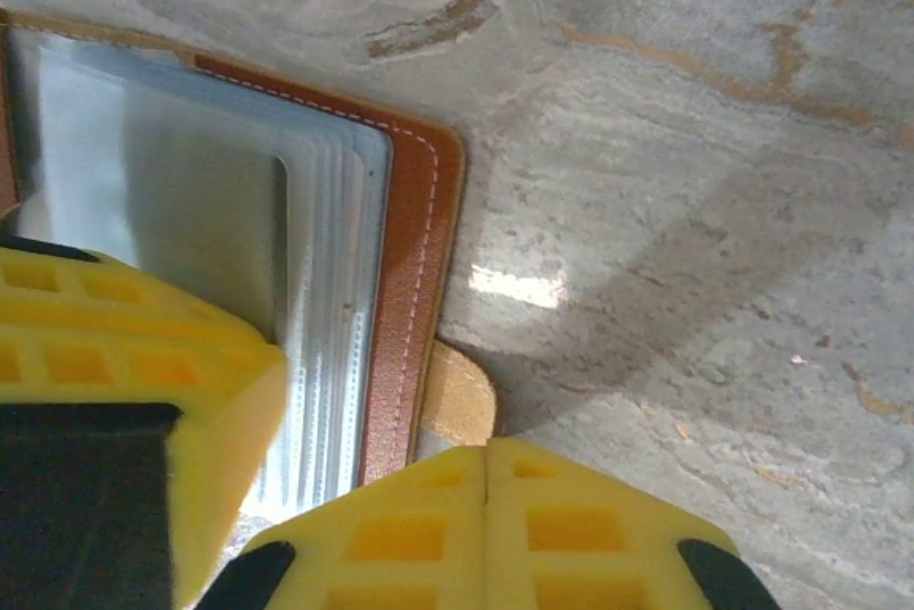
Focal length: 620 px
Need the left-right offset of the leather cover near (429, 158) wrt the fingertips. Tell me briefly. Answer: From here, 0.9 cm left.
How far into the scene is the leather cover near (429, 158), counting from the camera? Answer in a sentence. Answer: It's about 10.3 cm away.
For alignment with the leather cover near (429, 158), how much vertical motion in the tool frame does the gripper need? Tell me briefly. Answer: Approximately 4.0 cm up.
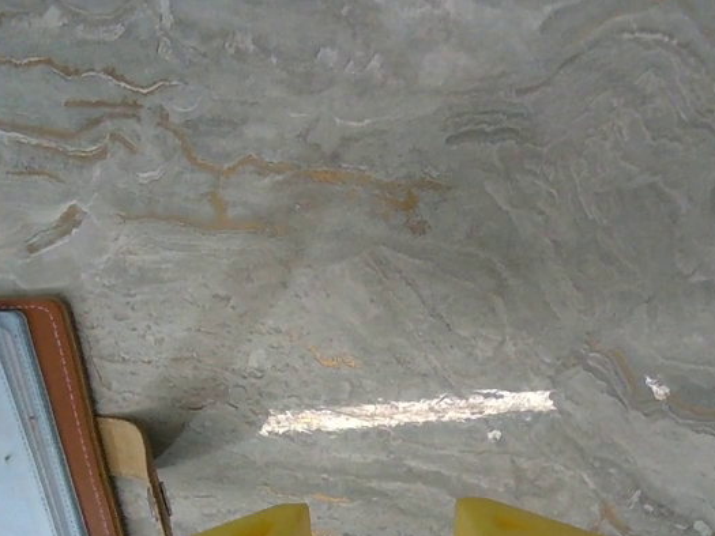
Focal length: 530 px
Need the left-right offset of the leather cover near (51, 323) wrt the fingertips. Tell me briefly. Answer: From here, 10.0 cm left.
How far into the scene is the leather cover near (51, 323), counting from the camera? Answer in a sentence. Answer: It's about 16.0 cm away.
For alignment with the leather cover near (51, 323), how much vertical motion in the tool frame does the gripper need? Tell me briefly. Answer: Approximately 0.4 cm up.
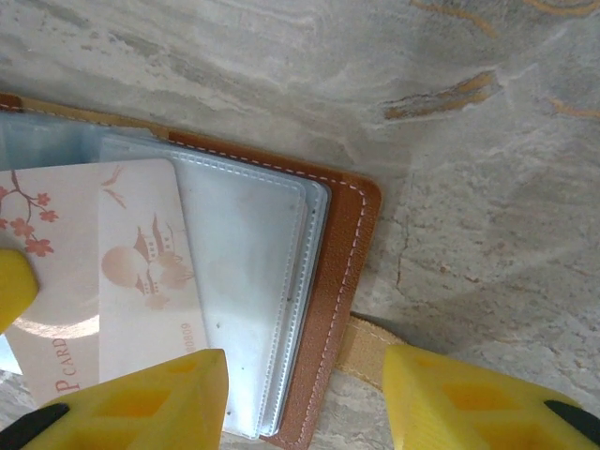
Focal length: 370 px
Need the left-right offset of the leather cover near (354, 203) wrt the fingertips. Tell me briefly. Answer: From here, 1.2 cm right.
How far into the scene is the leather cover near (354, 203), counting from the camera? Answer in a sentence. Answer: It's about 9.2 cm away.
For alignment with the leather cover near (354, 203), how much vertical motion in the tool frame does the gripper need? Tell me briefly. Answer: Approximately 3.7 cm up.
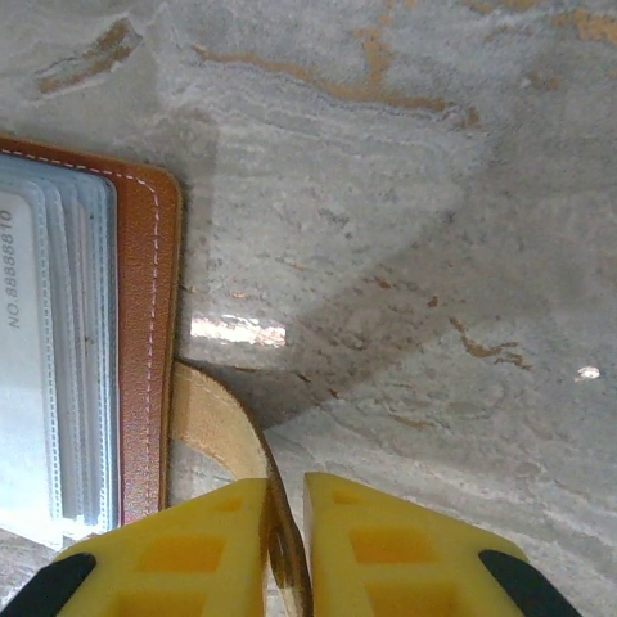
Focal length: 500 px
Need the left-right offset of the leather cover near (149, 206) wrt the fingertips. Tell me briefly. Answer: From here, 2.6 cm left.
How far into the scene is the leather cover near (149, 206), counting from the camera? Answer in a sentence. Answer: It's about 9.4 cm away.
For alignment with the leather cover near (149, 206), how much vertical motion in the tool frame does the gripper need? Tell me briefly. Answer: Approximately 4.9 cm up.
